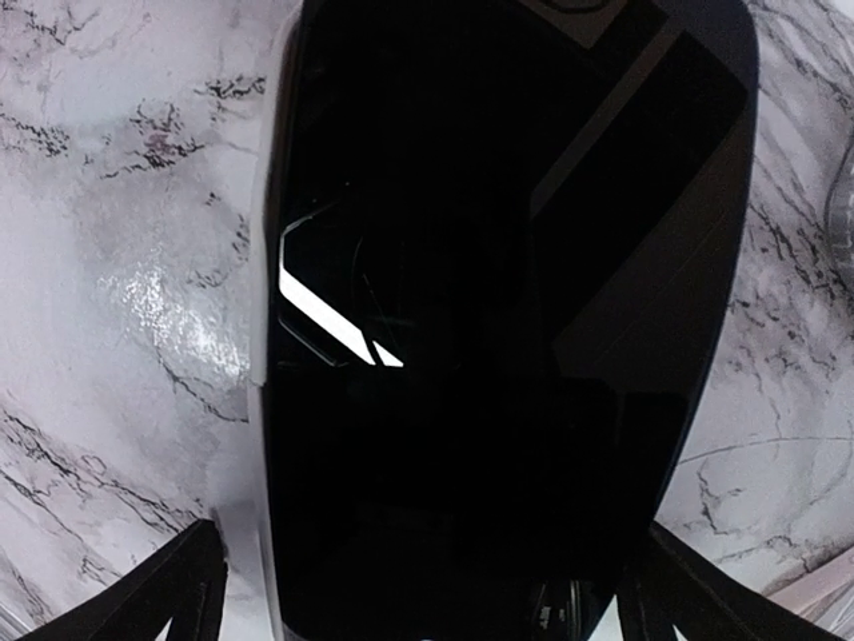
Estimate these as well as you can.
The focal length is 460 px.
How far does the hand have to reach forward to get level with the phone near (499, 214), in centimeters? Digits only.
1.6
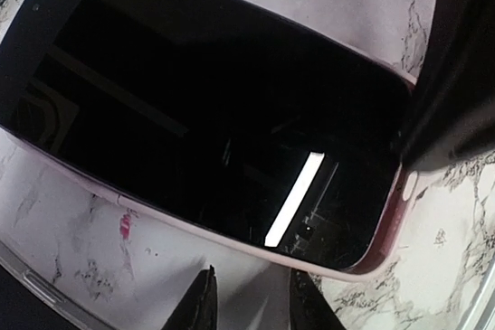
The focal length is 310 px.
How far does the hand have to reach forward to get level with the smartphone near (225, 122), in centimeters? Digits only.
1.8
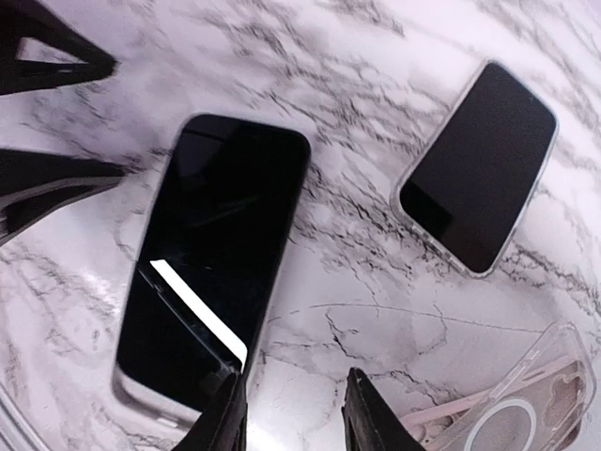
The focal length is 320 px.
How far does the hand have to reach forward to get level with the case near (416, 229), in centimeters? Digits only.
8.2
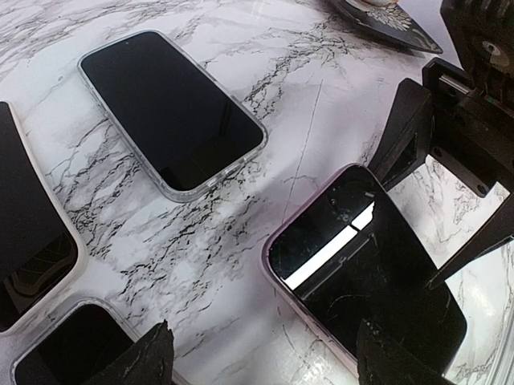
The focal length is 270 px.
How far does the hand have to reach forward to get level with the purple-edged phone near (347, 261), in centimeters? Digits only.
3.4
